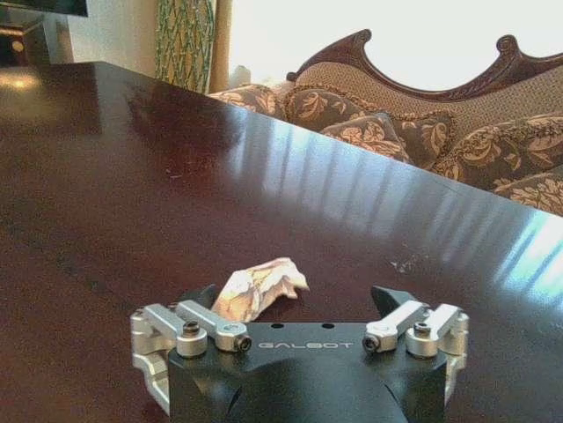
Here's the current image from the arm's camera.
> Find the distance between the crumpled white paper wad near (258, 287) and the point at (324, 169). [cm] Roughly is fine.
22 cm
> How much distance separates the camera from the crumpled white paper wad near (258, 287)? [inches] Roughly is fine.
8 in
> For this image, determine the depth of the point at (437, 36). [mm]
1425 mm
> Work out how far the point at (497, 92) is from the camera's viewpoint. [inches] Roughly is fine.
53 in
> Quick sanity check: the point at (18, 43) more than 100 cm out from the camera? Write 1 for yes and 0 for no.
1
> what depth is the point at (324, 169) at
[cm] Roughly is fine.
39 cm
